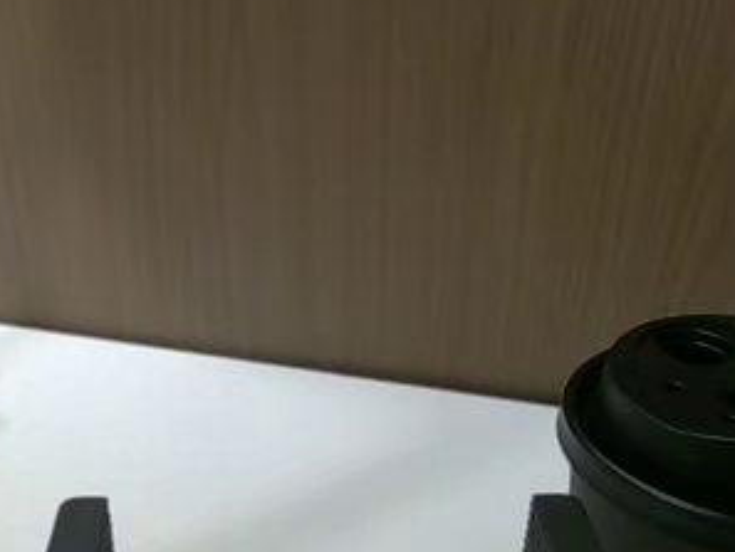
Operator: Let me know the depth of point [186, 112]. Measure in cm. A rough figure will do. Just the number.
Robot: 42
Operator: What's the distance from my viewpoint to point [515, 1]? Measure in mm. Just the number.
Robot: 376
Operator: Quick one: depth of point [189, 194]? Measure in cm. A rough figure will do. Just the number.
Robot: 43
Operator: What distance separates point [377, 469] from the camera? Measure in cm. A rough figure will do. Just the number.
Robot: 39
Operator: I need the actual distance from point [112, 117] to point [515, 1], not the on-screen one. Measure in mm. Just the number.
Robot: 175
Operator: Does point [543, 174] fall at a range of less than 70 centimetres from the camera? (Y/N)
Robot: Y
